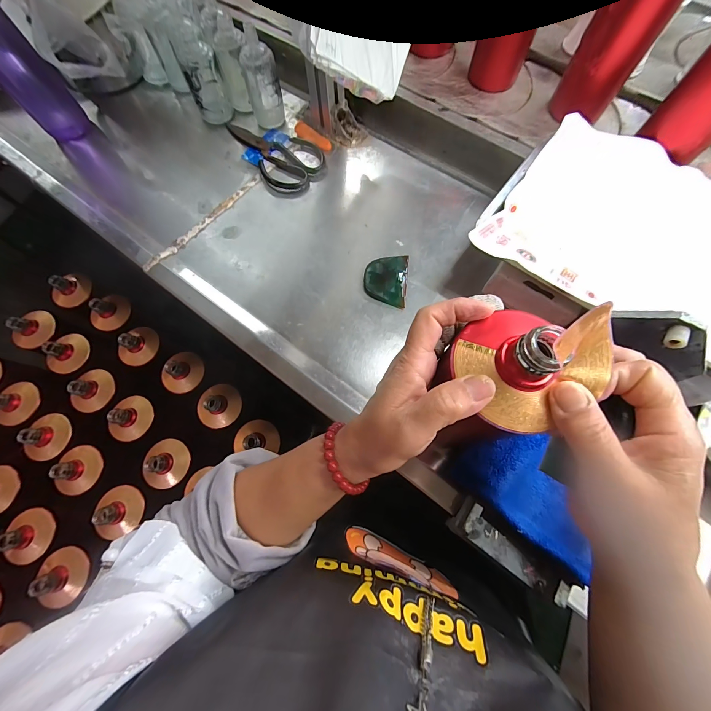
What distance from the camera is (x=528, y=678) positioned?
7.11 inches

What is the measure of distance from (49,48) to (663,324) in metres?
0.87

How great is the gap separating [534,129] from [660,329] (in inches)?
15.48

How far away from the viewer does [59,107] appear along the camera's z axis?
0.48 metres

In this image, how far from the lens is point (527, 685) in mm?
177

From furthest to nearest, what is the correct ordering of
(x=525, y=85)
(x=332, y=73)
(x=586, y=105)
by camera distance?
(x=525, y=85)
(x=586, y=105)
(x=332, y=73)

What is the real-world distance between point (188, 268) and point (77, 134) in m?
0.35

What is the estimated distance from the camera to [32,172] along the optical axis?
18.98 inches

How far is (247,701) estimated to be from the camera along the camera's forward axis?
0.481 ft

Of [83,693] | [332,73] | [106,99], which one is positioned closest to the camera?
[83,693]

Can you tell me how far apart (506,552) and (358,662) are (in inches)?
7.74

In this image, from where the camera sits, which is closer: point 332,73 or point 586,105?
point 332,73

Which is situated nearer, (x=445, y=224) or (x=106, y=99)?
(x=445, y=224)

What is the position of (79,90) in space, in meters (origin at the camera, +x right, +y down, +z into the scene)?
(-0.497, -0.478, 0.543)

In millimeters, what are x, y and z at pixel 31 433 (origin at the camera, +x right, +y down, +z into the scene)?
(-554, 133, 514)

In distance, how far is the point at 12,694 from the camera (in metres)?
0.13

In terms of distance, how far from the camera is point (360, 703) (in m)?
0.15

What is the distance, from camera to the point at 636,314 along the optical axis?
280mm

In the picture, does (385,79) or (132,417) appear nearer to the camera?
(385,79)

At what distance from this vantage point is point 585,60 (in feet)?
1.38

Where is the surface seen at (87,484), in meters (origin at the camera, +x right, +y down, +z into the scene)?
(-0.459, 0.221, 0.516)

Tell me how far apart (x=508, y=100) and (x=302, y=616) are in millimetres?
734

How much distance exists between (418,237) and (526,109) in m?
0.30
